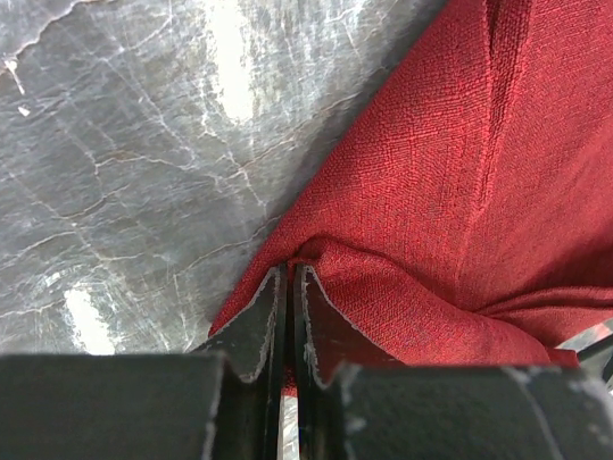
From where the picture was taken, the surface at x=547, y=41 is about 144mm away.
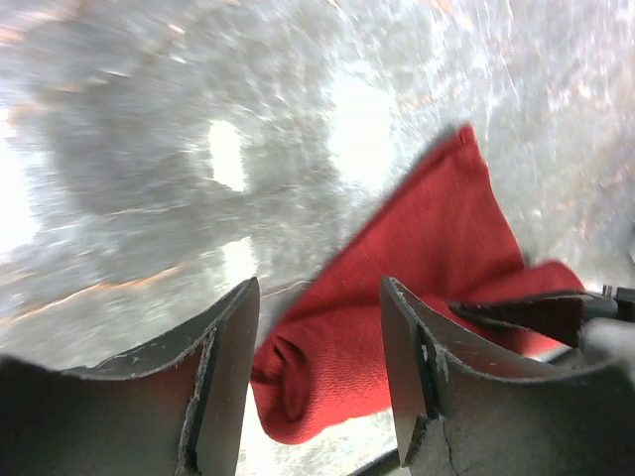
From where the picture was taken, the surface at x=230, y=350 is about 101mm away.
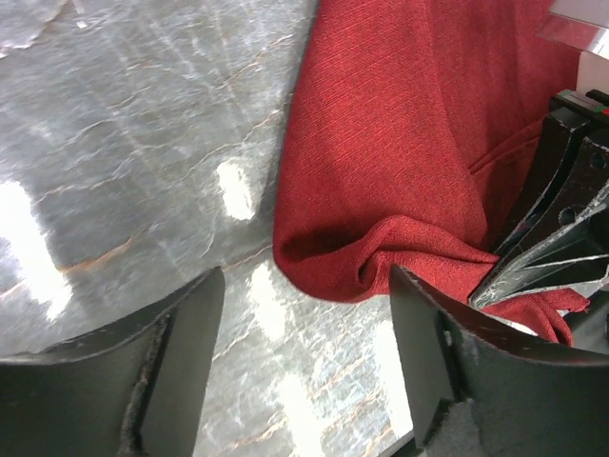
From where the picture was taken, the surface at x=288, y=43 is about 170mm away.
